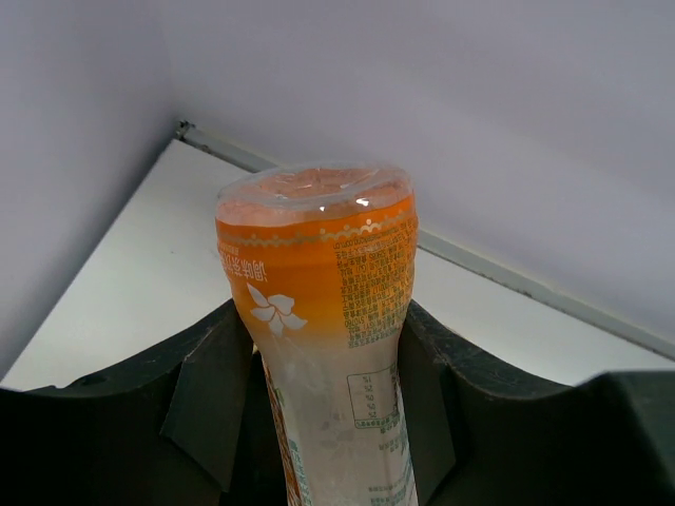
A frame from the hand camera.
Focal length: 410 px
### Looking at this photo, what's the depth of point (288, 220)? In centimeters, please.
9.9

### If you measured from the camera, would point (29, 127) or point (419, 222) be closer?
point (29, 127)

### Point (170, 80) — depth? In centimeters, please.
52.1

### How far does point (581, 221) lie from the point of view of this shot? In centimeters, please.
49.1

### Please identify which of point (53, 170) and point (138, 284) is nearest the camera.
point (53, 170)

### Quick check: how far is point (581, 221) from point (53, 170)? In centimeters, please.
57.6

